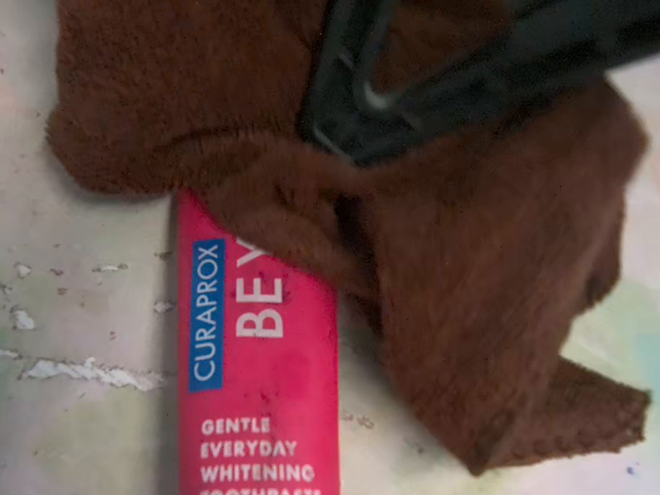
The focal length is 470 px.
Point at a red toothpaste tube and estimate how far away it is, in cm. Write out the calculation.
Position in the image: (256, 311)
Opposite edges: (179, 450), (337, 448)
Apparent size = √((337 - 179)² + (450 - 448)²) = 158 px
True size ≈ 3.0 cm
Depth = focal length × true size / apparent size = 470 × 3.0 / 158 = 8.9 cm
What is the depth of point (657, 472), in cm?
11.8
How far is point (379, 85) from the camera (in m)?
0.088
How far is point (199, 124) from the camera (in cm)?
9.6
